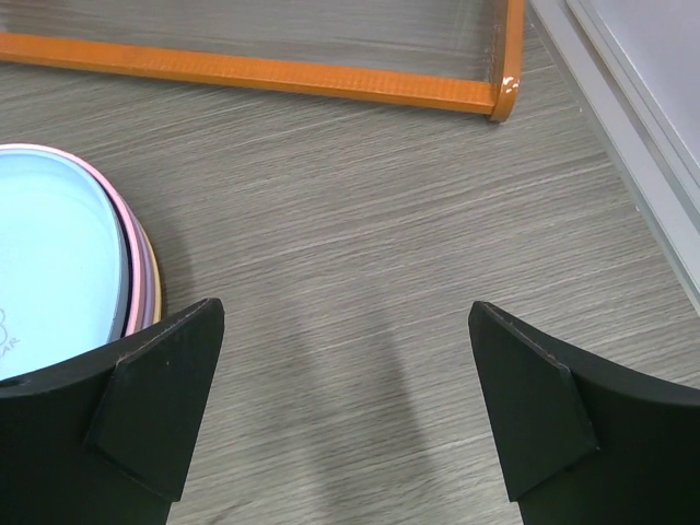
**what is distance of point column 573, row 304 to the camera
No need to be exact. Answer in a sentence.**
Point column 573, row 304 sits about 25 centimetres away.

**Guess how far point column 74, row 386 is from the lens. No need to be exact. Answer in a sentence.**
The camera is 7 centimetres from point column 74, row 386.

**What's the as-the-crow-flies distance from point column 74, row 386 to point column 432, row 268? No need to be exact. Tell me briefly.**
approx 21 centimetres

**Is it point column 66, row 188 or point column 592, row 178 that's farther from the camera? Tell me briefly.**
Looks like point column 592, row 178.

